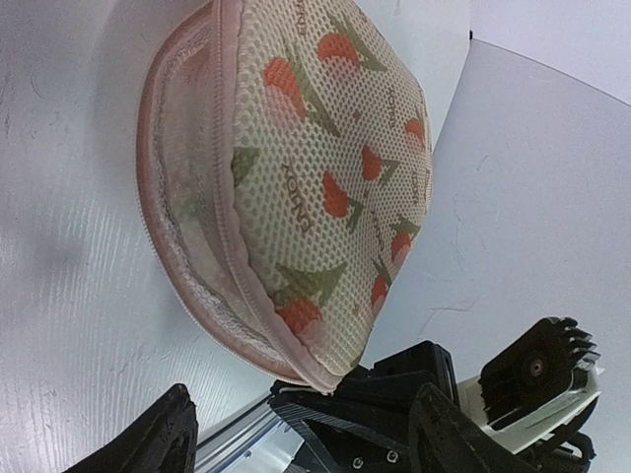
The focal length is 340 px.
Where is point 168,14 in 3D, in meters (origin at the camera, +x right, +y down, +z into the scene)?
(-0.046, -0.072, 0.090)

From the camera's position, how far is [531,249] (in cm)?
62.5

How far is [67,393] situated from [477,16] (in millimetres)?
867

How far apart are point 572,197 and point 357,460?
0.745 m

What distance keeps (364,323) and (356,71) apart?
0.108 meters

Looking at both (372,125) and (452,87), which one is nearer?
(372,125)

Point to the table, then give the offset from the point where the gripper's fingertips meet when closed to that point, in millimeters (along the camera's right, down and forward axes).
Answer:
(69,296), offset (-87, -29, 8)

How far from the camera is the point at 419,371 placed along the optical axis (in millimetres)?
156

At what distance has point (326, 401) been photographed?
5.01 inches

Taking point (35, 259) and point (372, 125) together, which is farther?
point (372, 125)

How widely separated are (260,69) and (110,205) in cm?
7.0

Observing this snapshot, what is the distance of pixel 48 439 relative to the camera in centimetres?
10.4

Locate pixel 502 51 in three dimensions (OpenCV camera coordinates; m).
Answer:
(0.477, -0.440, 0.648)

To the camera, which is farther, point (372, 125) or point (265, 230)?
point (372, 125)

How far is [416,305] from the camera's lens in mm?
718

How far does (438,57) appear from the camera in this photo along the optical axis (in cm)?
41.5

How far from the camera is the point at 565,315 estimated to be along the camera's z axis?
589 millimetres

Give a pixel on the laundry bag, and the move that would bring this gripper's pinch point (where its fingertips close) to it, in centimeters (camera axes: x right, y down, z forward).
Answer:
(325, 177), offset (0.7, -7.1, 2.4)

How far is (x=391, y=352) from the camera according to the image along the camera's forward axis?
0.736 meters
